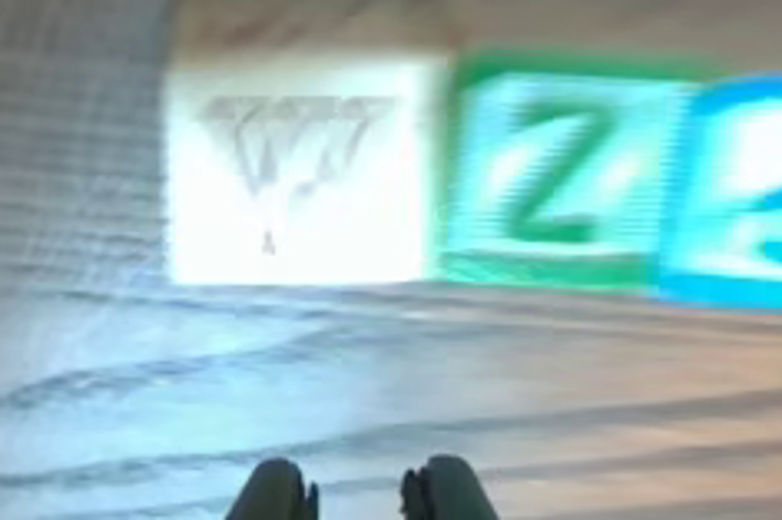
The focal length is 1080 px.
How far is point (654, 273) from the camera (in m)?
0.13
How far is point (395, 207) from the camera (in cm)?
12.5
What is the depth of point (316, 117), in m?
0.12
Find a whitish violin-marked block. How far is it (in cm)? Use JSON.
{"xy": [309, 64], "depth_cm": 11.9}
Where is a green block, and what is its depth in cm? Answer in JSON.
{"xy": [564, 124], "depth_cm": 12.3}
